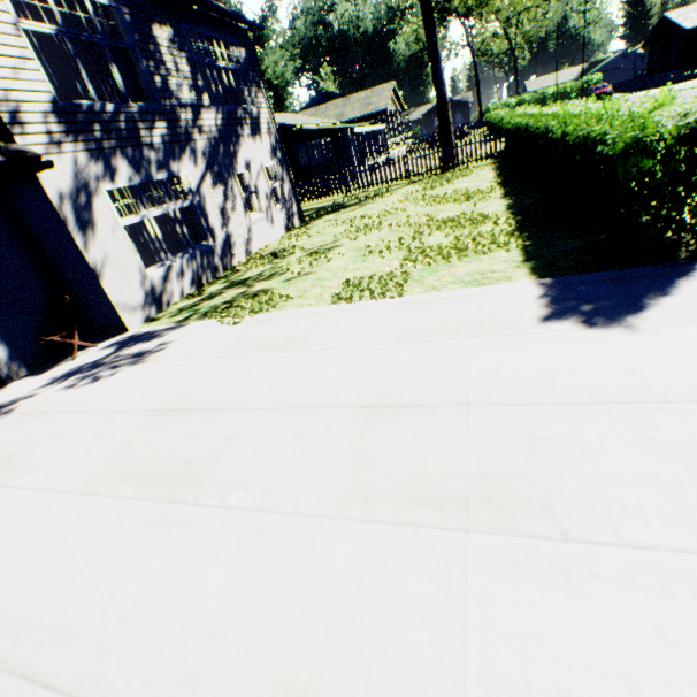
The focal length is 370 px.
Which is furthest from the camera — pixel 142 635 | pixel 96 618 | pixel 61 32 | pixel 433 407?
pixel 61 32

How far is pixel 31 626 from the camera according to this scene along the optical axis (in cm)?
257

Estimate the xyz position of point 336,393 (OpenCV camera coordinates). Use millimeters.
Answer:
(-128, 502, 4073)

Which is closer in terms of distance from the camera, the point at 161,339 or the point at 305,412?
the point at 305,412

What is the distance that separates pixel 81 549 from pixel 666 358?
5285 mm

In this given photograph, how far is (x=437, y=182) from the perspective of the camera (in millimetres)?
16853

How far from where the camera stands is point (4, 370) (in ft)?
23.1

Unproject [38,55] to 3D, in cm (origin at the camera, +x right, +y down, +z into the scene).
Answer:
(-591, -560, 714)

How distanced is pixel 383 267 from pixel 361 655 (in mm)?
6712

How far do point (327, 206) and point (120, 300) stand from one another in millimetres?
13563

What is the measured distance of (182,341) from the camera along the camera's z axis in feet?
22.3

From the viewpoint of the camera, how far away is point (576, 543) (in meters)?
2.12

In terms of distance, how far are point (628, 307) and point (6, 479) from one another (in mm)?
7321

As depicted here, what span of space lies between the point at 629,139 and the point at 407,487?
16.5ft

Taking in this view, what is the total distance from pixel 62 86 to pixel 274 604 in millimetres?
10095

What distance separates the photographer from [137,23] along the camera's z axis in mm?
8922

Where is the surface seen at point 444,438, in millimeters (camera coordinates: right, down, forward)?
(814, 761, 3092)

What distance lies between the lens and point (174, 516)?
10.2ft

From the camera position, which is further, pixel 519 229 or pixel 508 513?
pixel 519 229

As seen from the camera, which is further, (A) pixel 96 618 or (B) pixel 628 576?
(A) pixel 96 618

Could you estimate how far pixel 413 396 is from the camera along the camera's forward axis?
12.1 feet

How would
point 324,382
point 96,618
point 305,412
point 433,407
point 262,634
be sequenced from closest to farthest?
point 262,634, point 96,618, point 433,407, point 305,412, point 324,382

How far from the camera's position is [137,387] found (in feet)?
18.2
